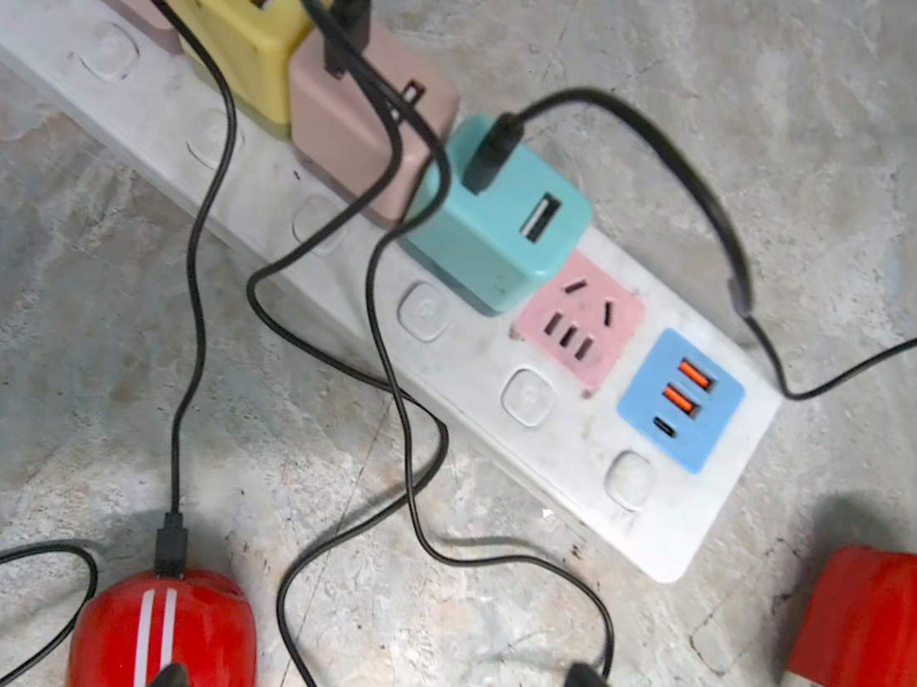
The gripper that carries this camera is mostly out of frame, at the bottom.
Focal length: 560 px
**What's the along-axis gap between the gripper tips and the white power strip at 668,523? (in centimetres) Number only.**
8

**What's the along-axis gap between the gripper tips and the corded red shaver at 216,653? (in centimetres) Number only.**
5

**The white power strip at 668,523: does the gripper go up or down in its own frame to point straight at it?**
down

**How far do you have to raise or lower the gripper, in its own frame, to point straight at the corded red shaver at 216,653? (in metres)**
down 0.06

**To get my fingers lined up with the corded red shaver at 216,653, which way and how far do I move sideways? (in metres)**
left 0.05

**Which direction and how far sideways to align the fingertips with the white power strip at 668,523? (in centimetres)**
right 9

